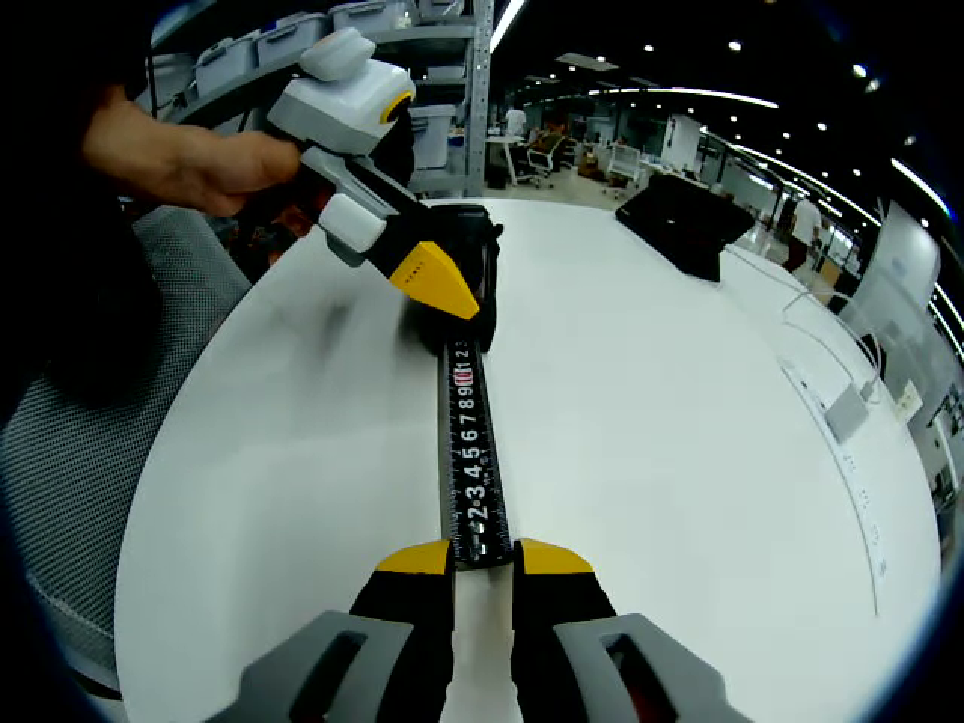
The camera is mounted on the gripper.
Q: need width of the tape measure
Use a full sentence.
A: A gripper closing on the tape measure needs an opening of about 2.4 centimeters.
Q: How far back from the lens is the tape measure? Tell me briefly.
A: The depth at the tape measure is 11.4 centimeters.
